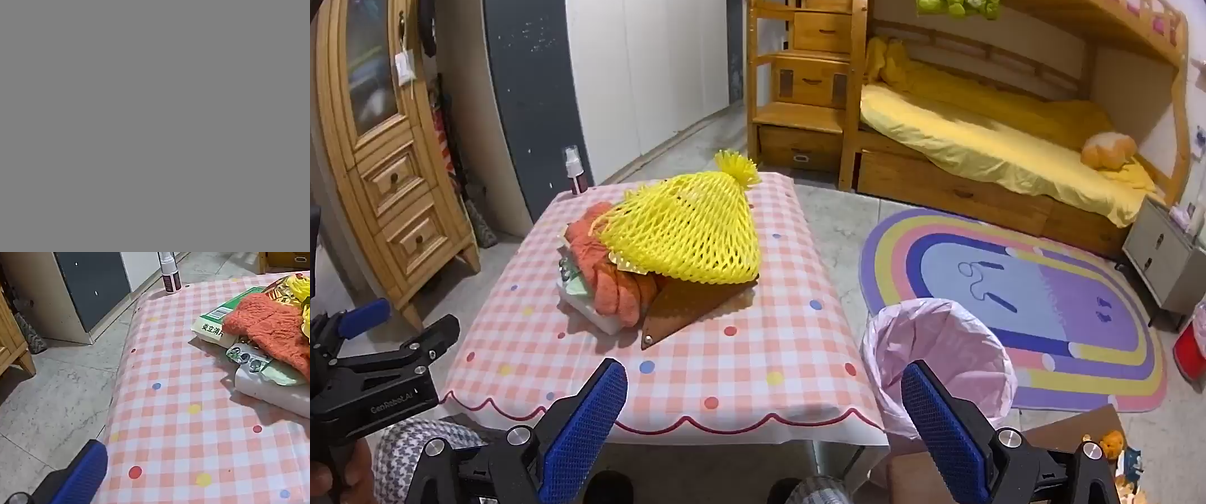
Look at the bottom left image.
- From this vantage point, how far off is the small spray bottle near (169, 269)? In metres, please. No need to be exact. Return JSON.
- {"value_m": 0.51}
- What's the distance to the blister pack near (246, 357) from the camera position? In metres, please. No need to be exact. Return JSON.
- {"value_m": 0.30}
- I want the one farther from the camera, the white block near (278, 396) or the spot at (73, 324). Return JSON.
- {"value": "spot at (73, 324)"}
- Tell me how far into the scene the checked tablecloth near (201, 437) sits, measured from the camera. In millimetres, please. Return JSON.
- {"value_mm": 286}
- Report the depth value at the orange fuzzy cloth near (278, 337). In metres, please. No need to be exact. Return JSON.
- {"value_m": 0.28}
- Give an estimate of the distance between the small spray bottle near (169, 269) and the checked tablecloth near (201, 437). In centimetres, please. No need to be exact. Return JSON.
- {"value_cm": 36}
